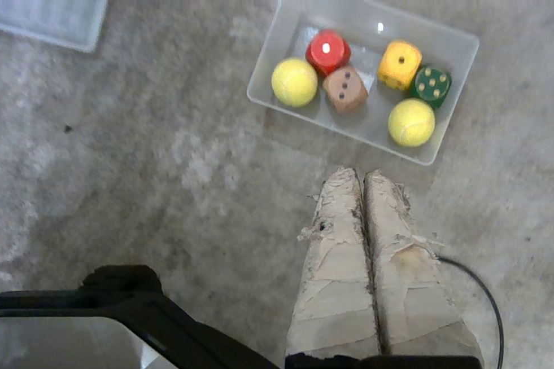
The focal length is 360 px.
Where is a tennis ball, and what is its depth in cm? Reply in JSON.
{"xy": [294, 80], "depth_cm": 48.7}
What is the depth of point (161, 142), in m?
0.563
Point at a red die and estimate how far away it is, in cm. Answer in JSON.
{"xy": [329, 49], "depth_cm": 49.5}
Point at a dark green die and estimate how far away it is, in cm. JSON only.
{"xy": [432, 80], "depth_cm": 48.7}
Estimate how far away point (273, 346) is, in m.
0.562
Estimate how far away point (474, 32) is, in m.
0.532
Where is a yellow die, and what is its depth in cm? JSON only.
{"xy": [399, 65], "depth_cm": 49.0}
